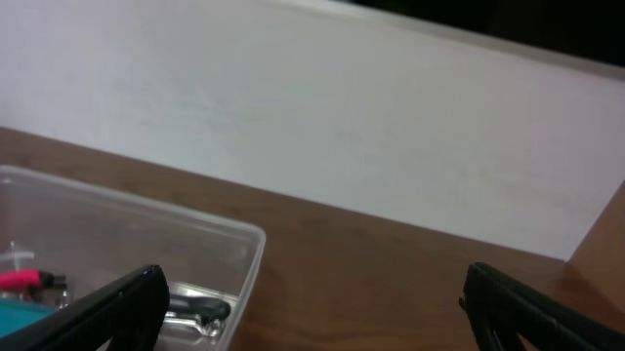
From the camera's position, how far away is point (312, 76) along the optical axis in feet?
1.87

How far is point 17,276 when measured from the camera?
1.003 feet

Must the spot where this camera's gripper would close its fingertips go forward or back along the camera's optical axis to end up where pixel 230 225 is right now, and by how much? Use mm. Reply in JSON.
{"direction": "forward", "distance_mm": 251}

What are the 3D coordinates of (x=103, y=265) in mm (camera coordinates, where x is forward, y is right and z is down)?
(381, -251, 111)

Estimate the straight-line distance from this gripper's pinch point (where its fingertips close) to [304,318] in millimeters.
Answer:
313

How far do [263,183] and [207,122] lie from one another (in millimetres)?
163

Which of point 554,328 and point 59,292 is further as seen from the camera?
point 59,292

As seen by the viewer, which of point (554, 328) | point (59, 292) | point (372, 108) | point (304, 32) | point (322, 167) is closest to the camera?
point (554, 328)

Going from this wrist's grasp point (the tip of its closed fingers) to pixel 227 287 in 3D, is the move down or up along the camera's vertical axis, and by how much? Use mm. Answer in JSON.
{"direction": "down", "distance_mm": 101}

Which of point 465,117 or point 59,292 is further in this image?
point 465,117

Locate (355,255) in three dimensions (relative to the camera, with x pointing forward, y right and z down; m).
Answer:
(0.515, 0.075, 0.133)

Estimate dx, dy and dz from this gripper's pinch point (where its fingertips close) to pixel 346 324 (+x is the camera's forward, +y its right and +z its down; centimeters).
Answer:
(28.5, 4.4, 14.6)

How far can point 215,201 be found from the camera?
573mm

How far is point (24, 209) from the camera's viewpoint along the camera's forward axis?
0.36m

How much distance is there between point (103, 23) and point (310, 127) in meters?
0.41

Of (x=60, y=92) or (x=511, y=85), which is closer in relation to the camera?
(x=511, y=85)

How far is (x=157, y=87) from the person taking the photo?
0.60m

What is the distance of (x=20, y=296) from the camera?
0.31 meters

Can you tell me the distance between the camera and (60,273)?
356 mm

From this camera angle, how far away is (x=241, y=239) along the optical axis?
348 millimetres

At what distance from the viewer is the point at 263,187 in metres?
0.66

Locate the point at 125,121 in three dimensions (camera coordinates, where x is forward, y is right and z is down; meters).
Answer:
(0.627, -0.367, -0.105)

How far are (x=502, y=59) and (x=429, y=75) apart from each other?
12.4 cm

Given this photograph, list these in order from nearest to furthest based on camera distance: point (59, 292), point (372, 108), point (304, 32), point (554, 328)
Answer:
point (554, 328) < point (59, 292) < point (304, 32) < point (372, 108)

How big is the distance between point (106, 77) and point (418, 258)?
0.66 metres

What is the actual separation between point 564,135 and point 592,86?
89mm

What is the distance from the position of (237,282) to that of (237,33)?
1.368ft
